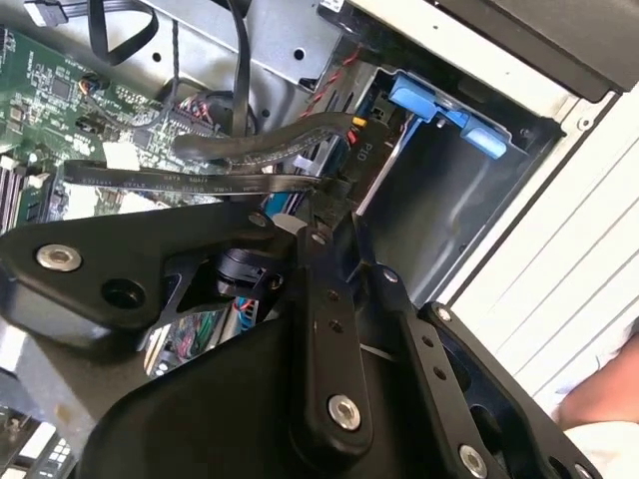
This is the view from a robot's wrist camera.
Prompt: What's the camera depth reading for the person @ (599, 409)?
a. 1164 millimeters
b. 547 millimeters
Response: b. 547 millimeters

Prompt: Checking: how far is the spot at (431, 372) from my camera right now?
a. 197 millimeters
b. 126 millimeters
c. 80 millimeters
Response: c. 80 millimeters

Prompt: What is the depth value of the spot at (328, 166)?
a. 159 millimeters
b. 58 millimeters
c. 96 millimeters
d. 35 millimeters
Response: a. 159 millimeters

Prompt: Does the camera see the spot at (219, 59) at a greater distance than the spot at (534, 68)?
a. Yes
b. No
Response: a. Yes

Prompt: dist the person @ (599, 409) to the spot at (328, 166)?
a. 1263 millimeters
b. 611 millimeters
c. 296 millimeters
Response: b. 611 millimeters

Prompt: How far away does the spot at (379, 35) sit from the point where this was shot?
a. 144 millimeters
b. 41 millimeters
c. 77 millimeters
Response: a. 144 millimeters

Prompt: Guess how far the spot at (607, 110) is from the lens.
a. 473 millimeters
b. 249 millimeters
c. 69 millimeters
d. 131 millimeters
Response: d. 131 millimeters

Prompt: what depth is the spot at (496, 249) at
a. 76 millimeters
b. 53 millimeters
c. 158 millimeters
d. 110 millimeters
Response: c. 158 millimeters

